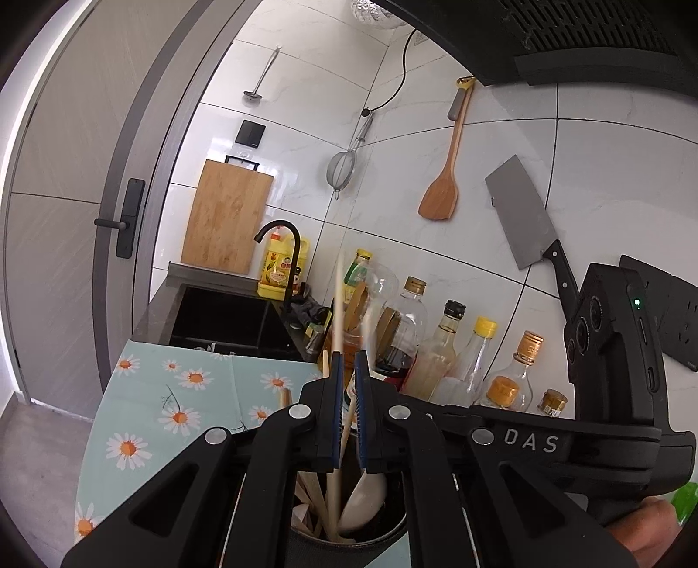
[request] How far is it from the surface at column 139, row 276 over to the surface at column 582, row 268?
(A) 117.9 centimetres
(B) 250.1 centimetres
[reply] (A) 117.9 centimetres
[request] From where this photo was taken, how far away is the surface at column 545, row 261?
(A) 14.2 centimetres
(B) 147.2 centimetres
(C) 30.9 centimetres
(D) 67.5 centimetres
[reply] (C) 30.9 centimetres
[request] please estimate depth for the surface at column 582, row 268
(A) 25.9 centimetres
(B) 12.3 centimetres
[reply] (A) 25.9 centimetres
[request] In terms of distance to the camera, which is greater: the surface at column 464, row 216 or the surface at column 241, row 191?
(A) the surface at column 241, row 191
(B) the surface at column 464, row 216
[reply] (A) the surface at column 241, row 191
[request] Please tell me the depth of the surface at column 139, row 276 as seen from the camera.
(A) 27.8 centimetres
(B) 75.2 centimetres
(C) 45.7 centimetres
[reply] (B) 75.2 centimetres
